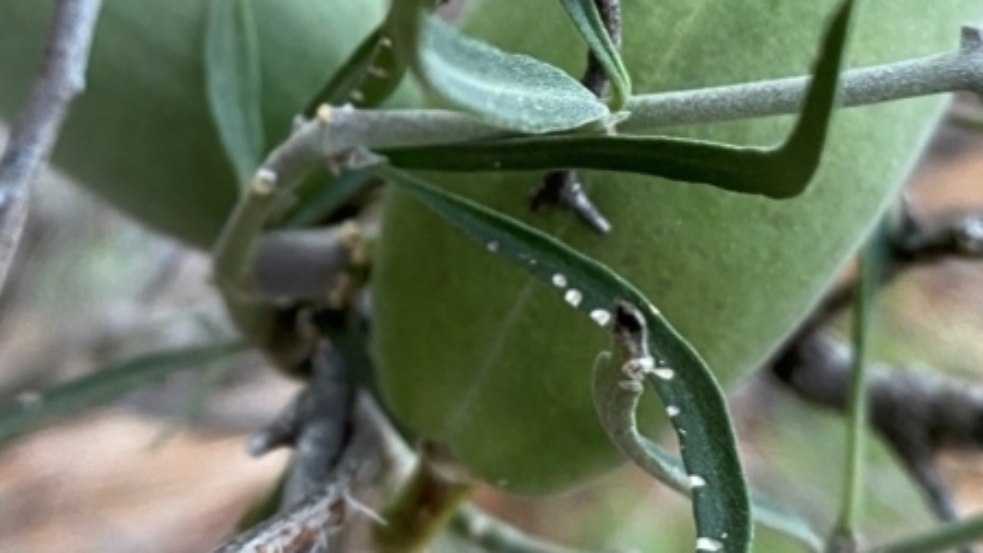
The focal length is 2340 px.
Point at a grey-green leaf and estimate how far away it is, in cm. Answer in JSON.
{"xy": [669, 151], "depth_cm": 16.1}
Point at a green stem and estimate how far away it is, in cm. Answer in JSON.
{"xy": [857, 403], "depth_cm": 20.5}
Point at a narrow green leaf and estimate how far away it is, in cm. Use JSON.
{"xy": [680, 407], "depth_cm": 16.6}
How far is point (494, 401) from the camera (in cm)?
19.1
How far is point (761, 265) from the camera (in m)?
0.185
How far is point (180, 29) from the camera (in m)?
0.220
